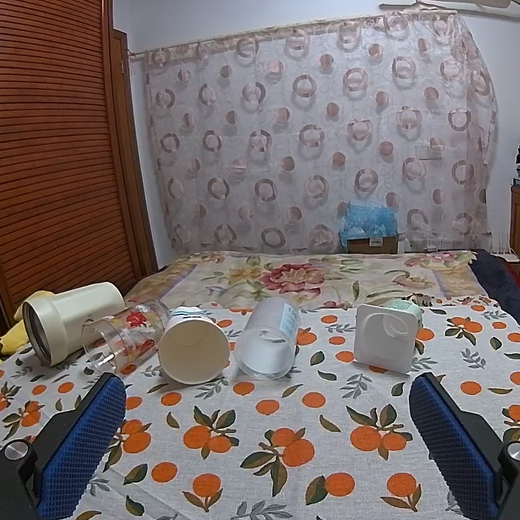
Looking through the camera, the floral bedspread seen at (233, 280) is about 1395 mm away.
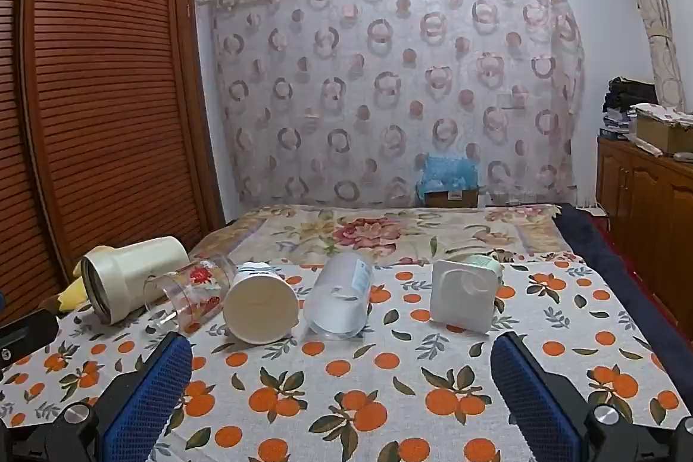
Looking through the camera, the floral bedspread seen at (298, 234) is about 1398 mm away.
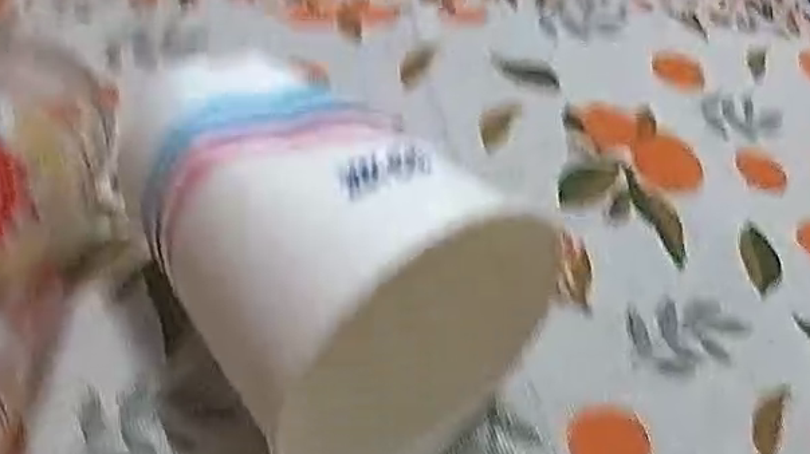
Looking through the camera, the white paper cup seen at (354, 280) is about 127 mm away.
